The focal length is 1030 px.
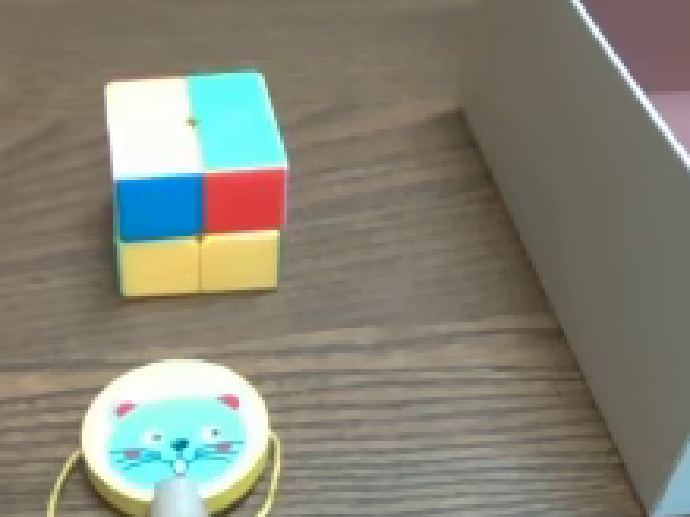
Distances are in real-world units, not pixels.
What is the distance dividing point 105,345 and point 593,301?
143 millimetres

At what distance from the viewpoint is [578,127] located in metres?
0.294

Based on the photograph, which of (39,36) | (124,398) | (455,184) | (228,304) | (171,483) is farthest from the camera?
(39,36)

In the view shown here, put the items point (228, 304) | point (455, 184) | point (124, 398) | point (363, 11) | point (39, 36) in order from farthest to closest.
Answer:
point (363, 11)
point (39, 36)
point (455, 184)
point (228, 304)
point (124, 398)

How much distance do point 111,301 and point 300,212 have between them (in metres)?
0.074

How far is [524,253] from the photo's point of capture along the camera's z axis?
34.7cm

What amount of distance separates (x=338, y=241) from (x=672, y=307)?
0.128 metres

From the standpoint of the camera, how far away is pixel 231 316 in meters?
0.317

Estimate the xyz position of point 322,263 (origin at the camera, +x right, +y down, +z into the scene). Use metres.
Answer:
(-0.008, 0.001, 0.337)

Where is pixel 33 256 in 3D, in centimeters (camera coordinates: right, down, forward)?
(-10.1, -0.1, 32.9)

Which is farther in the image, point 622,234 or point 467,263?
point 467,263

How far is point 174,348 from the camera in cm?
30.5

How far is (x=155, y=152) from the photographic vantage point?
0.292 metres

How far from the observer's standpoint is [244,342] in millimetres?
309

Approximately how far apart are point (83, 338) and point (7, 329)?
23 mm

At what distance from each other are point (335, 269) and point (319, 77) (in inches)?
4.34

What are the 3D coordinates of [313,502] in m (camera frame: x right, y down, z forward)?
(-0.009, 0.064, 0.271)

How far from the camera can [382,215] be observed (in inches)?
13.96

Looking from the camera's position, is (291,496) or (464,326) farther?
(464,326)

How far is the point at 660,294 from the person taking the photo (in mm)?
254

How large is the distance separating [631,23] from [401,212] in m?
0.117

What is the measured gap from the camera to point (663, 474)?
0.262m
